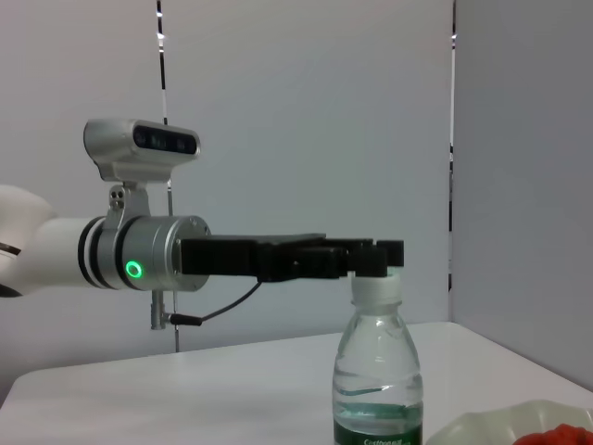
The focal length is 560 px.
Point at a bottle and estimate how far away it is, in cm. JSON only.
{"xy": [377, 380], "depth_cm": 35.5}
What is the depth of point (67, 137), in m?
0.688
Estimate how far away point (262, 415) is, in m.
0.558
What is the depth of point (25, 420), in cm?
55.6
